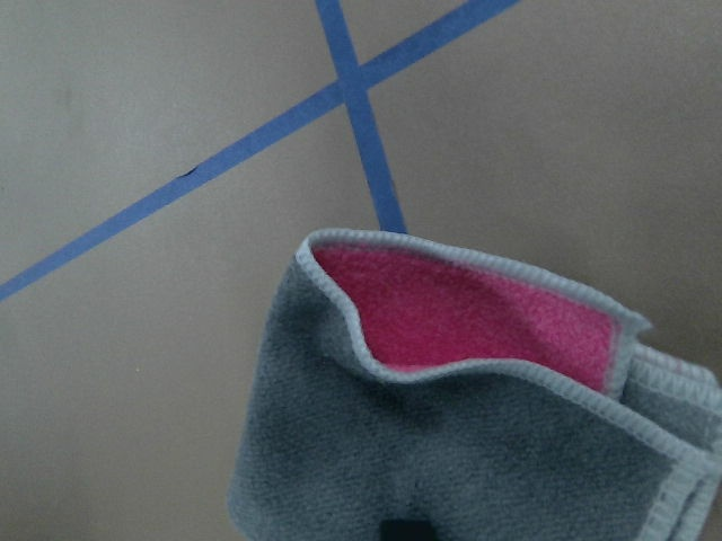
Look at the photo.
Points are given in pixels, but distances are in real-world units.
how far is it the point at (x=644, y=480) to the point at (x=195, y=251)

about 7.8 in

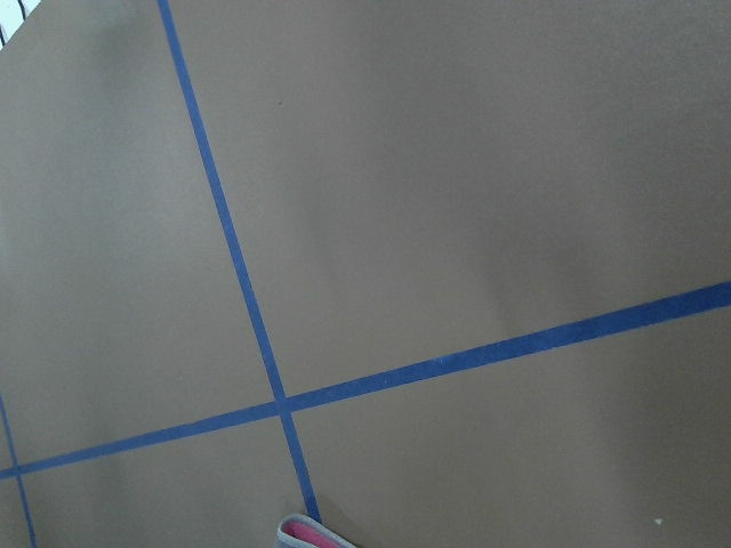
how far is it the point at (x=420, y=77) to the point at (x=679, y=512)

about 9.8 in

